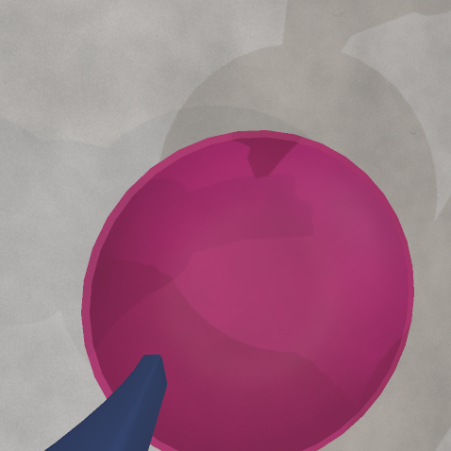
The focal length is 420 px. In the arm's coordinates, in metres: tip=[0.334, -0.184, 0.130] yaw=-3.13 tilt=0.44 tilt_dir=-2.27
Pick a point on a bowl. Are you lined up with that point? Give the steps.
Bowl: pixel (251, 292)
Where the gripper would land: (263, 309)
Offset right in the image ≈ -0.005 m
Offset up in the image ≈ 0.009 m
Image right, in the arm's axes = (cos(yaw), sin(yaw)) = (cos(-3.13), sin(-3.13)) = (-1.000, -0.012)
Image up, in the arm's axes = (-sin(yaw), cos(yaw)) = (0.012, -1.000)
Move = offset right × image right + offset up × image up = -0.005 × (-1.000, -0.012) + 0.009 × (0.012, -1.000) = (0.005, -0.009) m
New position = tip + move = (0.334, -0.184) + (0.005, -0.009) = (0.339, -0.193) m
Length of the move = √(0.005² + (-0.009)²) = 0.010 m
Lined up (within 0.02 m)? 0.010 < 0.02, so yes
